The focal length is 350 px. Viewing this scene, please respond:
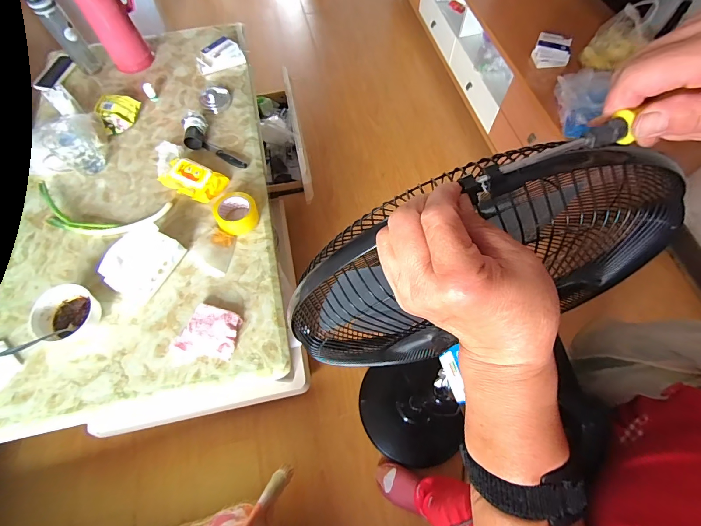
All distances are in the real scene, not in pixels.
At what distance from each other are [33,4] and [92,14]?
14.5 cm

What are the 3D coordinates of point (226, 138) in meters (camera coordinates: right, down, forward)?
(-0.370, -0.373, 1.036)

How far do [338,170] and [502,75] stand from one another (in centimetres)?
75.5

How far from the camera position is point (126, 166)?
1001mm

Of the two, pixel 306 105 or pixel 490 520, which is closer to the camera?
pixel 490 520

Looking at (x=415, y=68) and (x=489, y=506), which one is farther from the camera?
(x=415, y=68)

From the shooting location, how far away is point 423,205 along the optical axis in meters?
0.20

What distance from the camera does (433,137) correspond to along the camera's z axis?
1576 mm

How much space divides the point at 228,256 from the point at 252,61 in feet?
4.80

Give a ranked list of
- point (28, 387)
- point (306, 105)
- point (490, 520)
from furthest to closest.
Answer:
point (306, 105)
point (28, 387)
point (490, 520)

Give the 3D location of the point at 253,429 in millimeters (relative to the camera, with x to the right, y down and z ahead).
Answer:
(-306, 528, 1097)

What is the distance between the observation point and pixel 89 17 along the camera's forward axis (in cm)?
102.1

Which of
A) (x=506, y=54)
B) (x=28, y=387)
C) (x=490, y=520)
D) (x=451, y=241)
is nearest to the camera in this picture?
(x=451, y=241)

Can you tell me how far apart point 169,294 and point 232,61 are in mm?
809

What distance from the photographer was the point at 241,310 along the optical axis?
0.81m

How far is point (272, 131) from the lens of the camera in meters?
1.30

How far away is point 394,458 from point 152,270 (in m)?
0.88

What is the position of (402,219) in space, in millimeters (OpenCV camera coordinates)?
(30, -25, 199)

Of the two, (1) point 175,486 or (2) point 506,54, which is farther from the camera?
(2) point 506,54

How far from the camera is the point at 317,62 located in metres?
1.92

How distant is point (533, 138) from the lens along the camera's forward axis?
47.22 inches

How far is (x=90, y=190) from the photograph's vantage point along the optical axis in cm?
97.8

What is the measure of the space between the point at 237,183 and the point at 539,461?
942 mm
